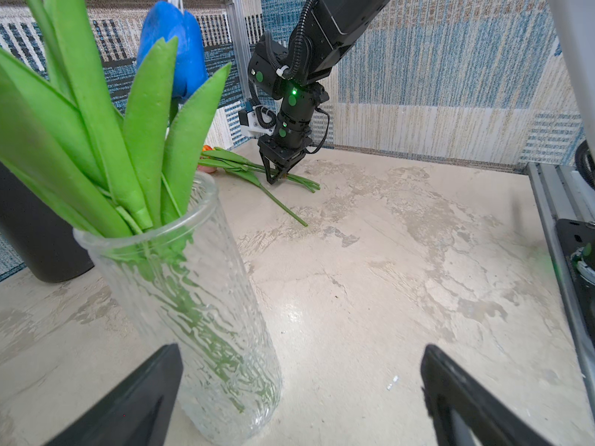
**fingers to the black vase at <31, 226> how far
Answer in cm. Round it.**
43 centimeters

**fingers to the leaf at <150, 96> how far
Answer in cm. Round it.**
12 centimeters

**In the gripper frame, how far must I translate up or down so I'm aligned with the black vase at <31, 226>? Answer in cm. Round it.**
down by 7 centimeters

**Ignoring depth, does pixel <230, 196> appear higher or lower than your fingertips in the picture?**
higher

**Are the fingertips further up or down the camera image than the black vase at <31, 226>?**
down

